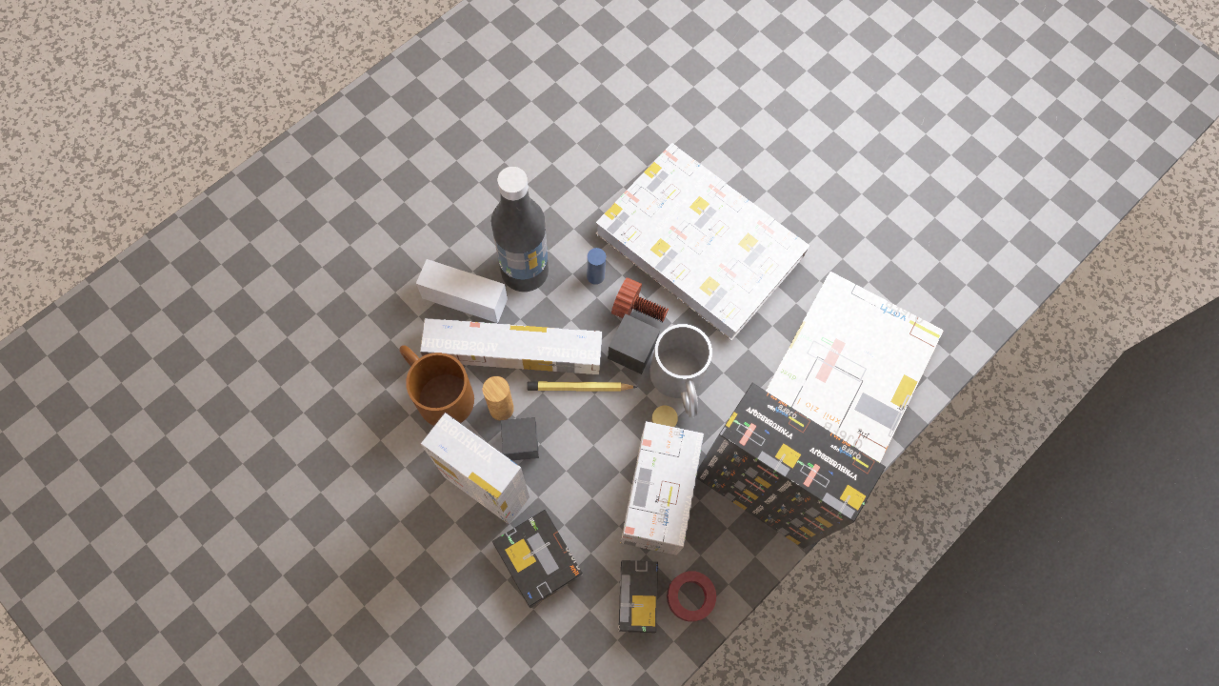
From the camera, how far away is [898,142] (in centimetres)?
125.0

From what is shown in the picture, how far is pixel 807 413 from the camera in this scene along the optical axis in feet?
3.635

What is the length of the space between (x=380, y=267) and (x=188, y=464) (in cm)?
32.2

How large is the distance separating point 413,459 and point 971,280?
0.730 meters

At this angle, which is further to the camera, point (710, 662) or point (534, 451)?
point (710, 662)

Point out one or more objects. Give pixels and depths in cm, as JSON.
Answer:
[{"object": "cylinder", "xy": [665, 416], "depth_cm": 108.3}]

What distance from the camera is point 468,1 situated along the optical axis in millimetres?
1302

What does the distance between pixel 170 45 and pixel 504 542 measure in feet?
5.273

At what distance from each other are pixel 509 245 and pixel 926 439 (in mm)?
1118

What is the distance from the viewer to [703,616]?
102.3 cm

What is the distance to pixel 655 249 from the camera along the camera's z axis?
3.777 ft

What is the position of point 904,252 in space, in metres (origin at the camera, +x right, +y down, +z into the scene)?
(0.379, -0.117, 1.197)

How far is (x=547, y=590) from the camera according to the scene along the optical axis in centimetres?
101.8

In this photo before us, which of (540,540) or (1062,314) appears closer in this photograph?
(540,540)

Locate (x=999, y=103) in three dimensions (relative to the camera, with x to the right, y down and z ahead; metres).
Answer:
(0.534, -0.328, 1.275)

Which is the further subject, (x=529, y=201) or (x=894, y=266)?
(x=894, y=266)

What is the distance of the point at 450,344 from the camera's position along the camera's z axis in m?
1.096

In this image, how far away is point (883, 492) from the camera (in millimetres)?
1790
